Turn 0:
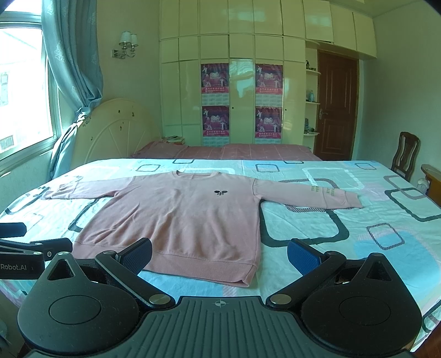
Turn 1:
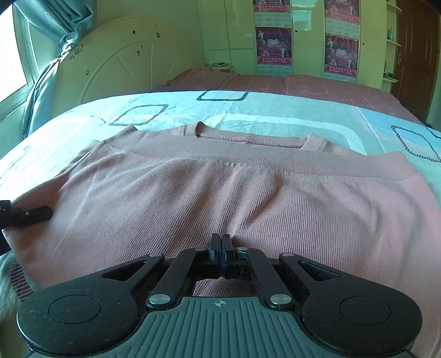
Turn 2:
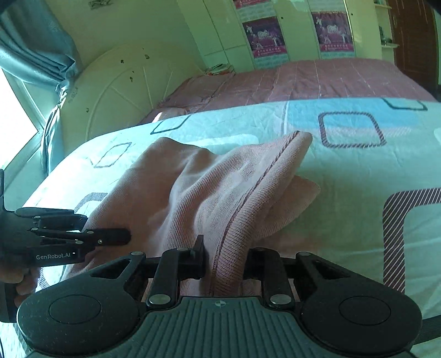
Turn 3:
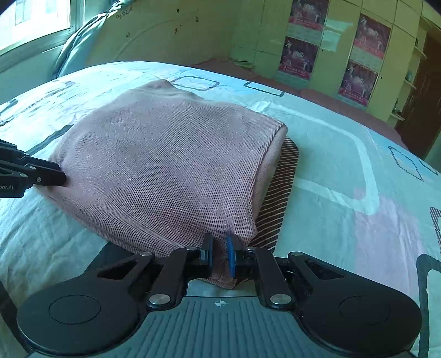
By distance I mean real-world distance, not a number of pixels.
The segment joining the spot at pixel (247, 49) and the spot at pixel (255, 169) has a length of 8.2 ft.
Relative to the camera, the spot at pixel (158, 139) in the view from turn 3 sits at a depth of 0.6 ft.
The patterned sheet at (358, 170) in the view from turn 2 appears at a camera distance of 0.7 ft.
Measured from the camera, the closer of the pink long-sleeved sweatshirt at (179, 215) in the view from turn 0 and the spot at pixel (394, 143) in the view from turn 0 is the pink long-sleeved sweatshirt at (179, 215) in the view from turn 0.
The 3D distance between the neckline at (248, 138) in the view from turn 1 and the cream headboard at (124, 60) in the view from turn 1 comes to 4.0 ft.
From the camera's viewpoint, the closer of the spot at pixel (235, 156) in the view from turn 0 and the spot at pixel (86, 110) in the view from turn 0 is the spot at pixel (86, 110) in the view from turn 0.
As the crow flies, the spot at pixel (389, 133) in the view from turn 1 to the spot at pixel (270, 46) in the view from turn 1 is 6.9 ft.
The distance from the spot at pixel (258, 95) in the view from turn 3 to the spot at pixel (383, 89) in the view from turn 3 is 7.6 ft.
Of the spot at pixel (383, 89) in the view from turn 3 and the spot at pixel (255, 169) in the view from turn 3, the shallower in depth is the spot at pixel (255, 169) in the view from turn 3.
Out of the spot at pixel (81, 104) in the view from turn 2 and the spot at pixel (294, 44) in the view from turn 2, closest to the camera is the spot at pixel (81, 104) in the view from turn 2.
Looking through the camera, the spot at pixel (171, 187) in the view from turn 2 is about 0.7 ft away.
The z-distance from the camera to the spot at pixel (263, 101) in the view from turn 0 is 8.7 ft.
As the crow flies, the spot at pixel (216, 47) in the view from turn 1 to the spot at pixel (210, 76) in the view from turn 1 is 2.6 ft.
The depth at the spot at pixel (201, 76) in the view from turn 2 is 5.8 ft.
